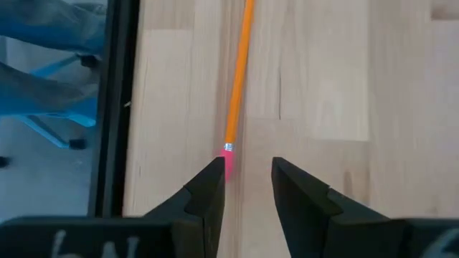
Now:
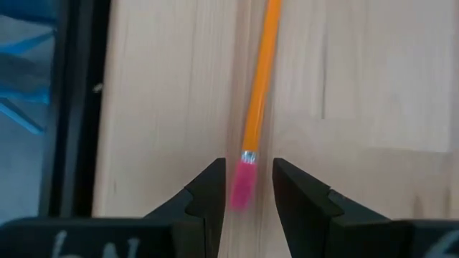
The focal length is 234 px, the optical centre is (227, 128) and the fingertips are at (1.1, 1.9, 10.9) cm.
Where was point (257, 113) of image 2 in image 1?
[234, 113]
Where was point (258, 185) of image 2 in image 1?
[236, 167]
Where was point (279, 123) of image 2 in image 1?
[249, 124]
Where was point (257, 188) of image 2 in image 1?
[235, 169]
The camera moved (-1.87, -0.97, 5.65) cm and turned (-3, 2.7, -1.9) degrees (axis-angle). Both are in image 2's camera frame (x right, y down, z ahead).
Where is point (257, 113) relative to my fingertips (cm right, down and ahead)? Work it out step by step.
Same point in image 1: (234, 113)
Lens distortion: small
With the camera's turn undone = (234, 113) rotated by (3, -2.7, 1.9) degrees = (224, 101)
Parallax in x = 224 - 257 = -33 px
Pixels from centre = 224 - 227 = -3 px
Depth = (focal length × move right - pixels from centre × move ahead) / parallax = (234 × (-1.87) - (-3) × 5.65) / (-33) = (-437.58 - (-16.95)) / (-33) = -420.63 / (-33) = 12.7 cm
Right of the camera = (x - centre x) × depth / focal length = (257 - 227) × 12.7 / 234 = 1.6 cm
Down from the camera = (y - centre y) × depth / focal length = (113 - 128) × 12.7 / 234 = -0.8 cm
From the fingertips = (right, down, depth) - fingertips = (1.6, -0.8, 12.7) - (1.1, 1.9, 10.9) = (0.5, -2.7, 1.8) cm
Would the fingertips close on that exact spot? no
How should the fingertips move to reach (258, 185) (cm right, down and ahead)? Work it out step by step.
Same point in image 1: (236, 167)
Lens distortion: small
With the camera's turn undone = (236, 167) rotated by (3, -2.7, 1.9) degrees = (224, 155)
Parallax in x = 224 - 258 = -34 px
Pixels from centre = 224 - 227 = -3 px
Depth = (focal length × move right - pixels from centre × move ahead) / parallax = (234 × (-1.87) - (-3) × 5.65) / (-34) = (-437.58 - (-16.95)) / (-34) = -420.63 / (-34) = 12.4 cm
Right of the camera = (x - centre x) × depth / focal length = (258 - 227) × 12.4 / 234 = 1.6 cm
Down from the camera = (y - centre y) × depth / focal length = (185 - 128) × 12.4 / 234 = 3.0 cm
From the fingertips = (right, down, depth) - fingertips = (1.6, 3.0, 12.4) - (1.1, 1.9, 10.9) = (0.5, 1.1, 1.5) cm
Would the fingertips close on that exact spot? maybe
